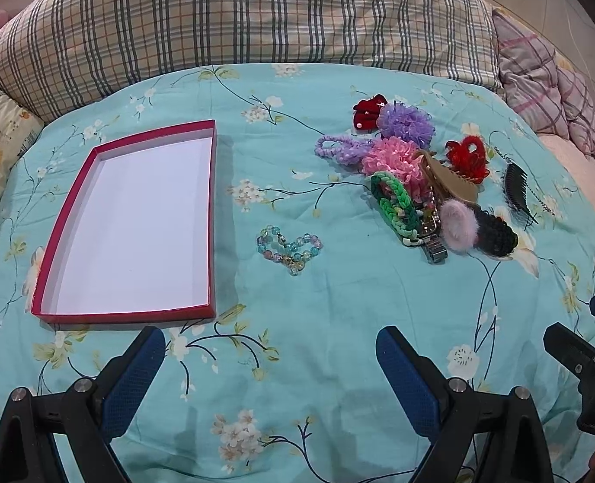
Point (328, 49) or point (82, 160): which one is nearer the camera? Tell me briefly.
Answer:
Measured from the camera, the closer of point (328, 49) and point (82, 160) is point (82, 160).
How far away does point (250, 433) sit from the point where this was shot? Tell me briefly.
Answer:
Relative to the camera, point (250, 433) sits at a depth of 163 mm.
Looking at this photo, what's the depth of point (487, 188)? Tell me briefly.
Answer:
The depth of point (487, 188) is 299 mm.
How far is point (90, 437) from where the picture was taken? Tell me briefly.
Answer:
Seen from the camera, point (90, 437) lies at a depth of 36 mm.
Find the distance between point (289, 341) and the camera. Tell me briefly.
Answer:
Along the camera's viewing axis, point (289, 341) is 205 mm out.
i need the depth for point (356, 77)
Tell me briefly.
Answer:
Along the camera's viewing axis, point (356, 77) is 455 mm out.
How far off is point (289, 341) from point (90, 437)? Tell me briefly.
Answer:
Measured point to point, point (90, 437) and point (289, 341) are 177 mm apart.
